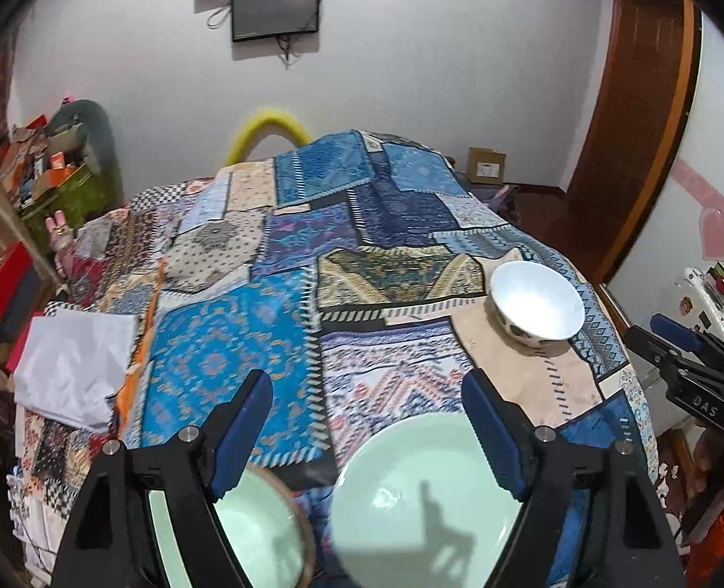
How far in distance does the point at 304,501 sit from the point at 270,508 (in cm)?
4.6

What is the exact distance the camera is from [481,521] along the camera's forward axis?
19.7cm

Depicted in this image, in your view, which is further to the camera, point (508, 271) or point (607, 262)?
point (607, 262)

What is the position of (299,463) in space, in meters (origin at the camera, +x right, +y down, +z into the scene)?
(-0.060, 0.162, 0.249)

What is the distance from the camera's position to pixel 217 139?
1.265 meters

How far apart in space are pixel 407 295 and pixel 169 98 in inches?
60.59

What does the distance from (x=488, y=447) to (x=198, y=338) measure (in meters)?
0.363

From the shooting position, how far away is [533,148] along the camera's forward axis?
165.1cm

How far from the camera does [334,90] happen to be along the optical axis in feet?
4.051

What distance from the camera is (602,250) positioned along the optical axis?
152.1cm

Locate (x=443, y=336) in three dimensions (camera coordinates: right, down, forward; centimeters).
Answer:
(10.0, 5.2, 35.8)

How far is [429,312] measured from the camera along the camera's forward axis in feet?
1.256

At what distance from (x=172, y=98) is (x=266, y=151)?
612 mm

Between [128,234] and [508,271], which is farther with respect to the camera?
[128,234]

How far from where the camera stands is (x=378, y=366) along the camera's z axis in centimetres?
31.9

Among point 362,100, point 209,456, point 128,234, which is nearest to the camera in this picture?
point 209,456

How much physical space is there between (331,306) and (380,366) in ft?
0.325

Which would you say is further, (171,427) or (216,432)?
(171,427)

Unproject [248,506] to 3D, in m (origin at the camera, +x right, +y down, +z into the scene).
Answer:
(-0.097, 0.179, 0.194)

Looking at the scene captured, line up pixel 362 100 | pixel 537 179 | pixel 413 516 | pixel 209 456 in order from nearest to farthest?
pixel 209 456
pixel 413 516
pixel 362 100
pixel 537 179

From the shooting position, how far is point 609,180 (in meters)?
1.394

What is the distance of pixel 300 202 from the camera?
27.74 inches

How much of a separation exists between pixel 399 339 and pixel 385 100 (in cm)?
143.2
